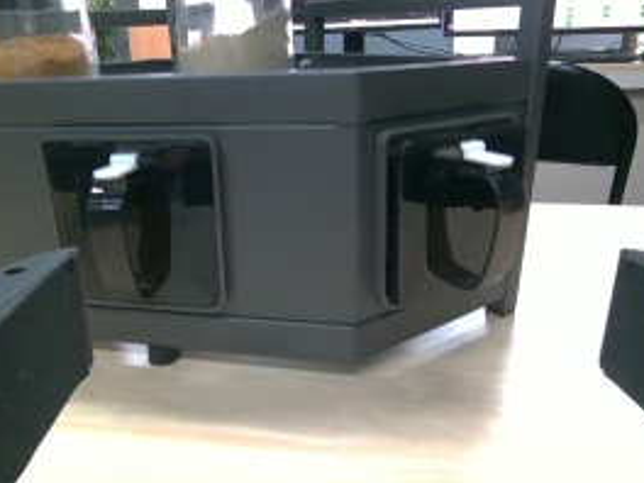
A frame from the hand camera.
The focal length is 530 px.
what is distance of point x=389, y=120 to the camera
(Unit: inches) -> 8.1 in
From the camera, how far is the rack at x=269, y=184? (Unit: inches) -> 8.4 in
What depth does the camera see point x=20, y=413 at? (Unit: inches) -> 2.8 in
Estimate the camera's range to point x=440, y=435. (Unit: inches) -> 8.0 in
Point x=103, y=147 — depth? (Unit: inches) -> 8.8 in
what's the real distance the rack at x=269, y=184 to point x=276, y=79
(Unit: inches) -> 1.6 in
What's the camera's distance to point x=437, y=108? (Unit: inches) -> 8.7 in
